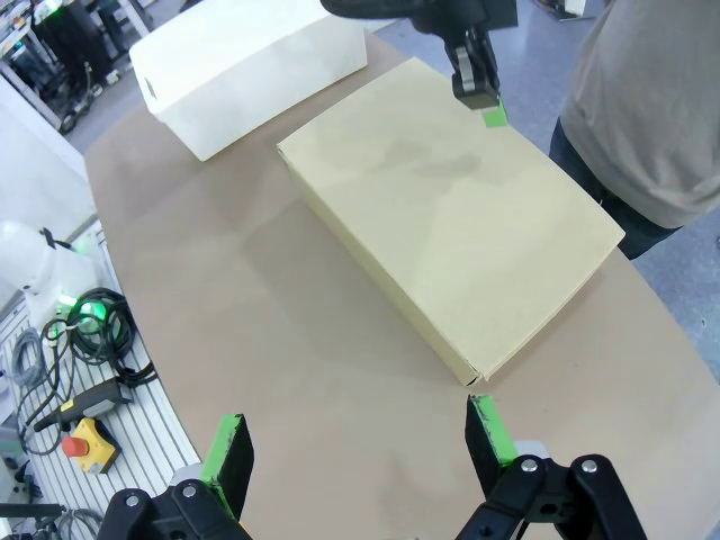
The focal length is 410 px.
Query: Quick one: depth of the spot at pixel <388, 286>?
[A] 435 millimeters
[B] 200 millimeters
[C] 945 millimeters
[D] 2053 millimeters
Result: A
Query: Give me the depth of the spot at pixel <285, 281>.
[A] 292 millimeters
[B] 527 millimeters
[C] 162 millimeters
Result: B
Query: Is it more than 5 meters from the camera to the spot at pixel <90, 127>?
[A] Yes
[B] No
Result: B
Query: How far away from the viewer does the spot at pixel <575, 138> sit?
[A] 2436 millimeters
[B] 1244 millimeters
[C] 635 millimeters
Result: C
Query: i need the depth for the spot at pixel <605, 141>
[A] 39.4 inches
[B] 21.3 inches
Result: B
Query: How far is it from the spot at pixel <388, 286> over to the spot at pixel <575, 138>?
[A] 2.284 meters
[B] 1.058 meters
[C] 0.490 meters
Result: C
